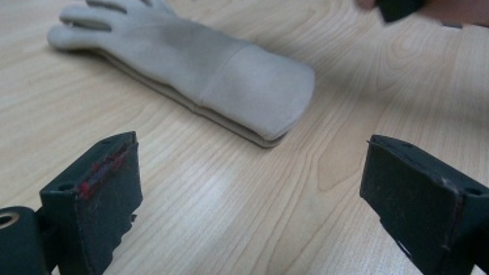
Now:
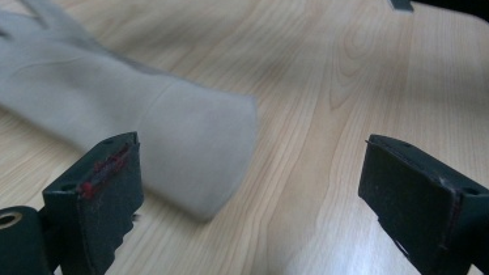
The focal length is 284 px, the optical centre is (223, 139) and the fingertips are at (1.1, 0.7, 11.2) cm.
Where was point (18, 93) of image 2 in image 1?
[130, 46]
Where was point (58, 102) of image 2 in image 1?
[158, 54]
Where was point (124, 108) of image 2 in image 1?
[209, 58]
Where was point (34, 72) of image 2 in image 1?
[141, 32]
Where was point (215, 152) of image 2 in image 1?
[279, 92]
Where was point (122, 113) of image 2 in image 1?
[207, 61]
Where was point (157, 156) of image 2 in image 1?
[234, 91]
